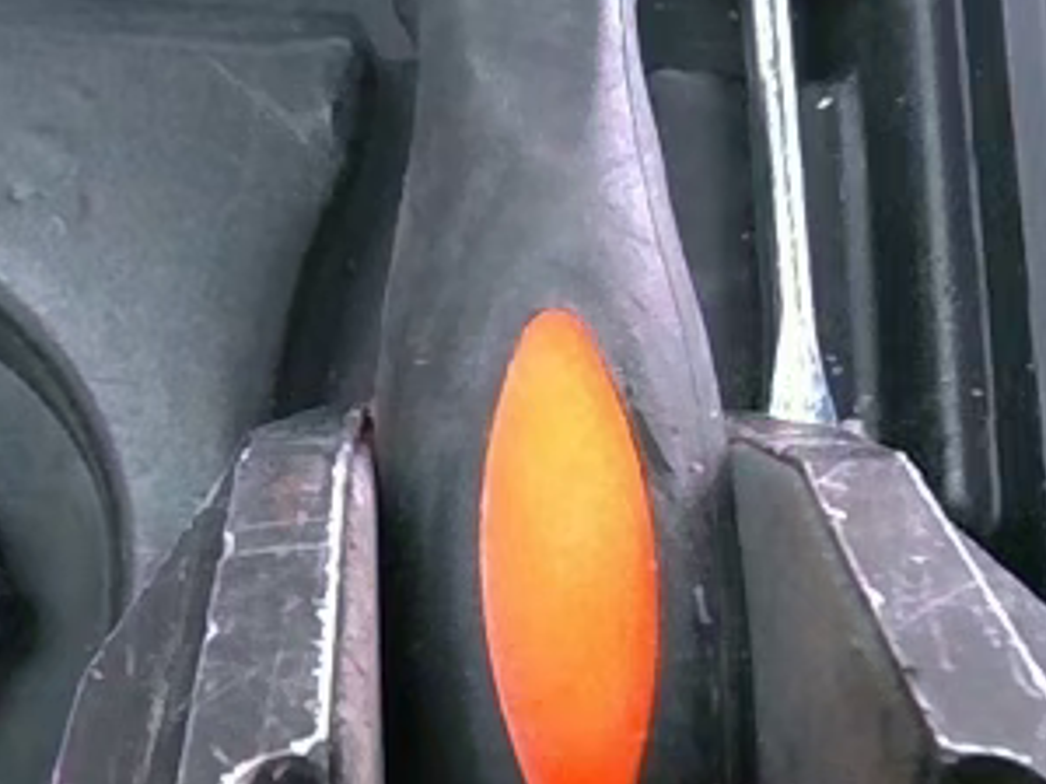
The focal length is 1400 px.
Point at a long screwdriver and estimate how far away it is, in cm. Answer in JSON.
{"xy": [529, 281], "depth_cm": 8.6}
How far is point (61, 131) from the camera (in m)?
0.110
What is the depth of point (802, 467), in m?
0.081
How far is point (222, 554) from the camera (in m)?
0.073
